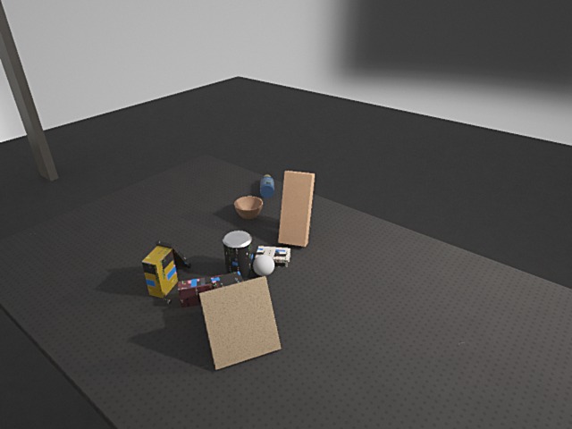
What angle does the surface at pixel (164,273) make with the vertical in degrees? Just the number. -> 0
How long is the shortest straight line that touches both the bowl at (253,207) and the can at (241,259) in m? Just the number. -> 0.208
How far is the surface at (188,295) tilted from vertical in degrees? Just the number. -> 0
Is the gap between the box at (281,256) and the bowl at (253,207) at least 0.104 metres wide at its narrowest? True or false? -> true
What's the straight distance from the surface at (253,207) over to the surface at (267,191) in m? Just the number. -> 0.096
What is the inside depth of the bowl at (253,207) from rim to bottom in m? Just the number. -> 0.037
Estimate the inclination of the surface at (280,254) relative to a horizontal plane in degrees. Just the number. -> 1
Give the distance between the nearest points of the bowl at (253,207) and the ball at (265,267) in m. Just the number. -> 0.234
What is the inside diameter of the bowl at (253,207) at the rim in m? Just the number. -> 0.088
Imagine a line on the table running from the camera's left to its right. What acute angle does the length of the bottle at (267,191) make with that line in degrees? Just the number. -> 88
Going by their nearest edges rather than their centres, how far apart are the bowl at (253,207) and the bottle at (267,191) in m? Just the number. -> 0.071
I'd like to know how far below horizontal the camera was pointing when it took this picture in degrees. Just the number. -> 32
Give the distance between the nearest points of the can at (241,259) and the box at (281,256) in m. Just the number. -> 0.011
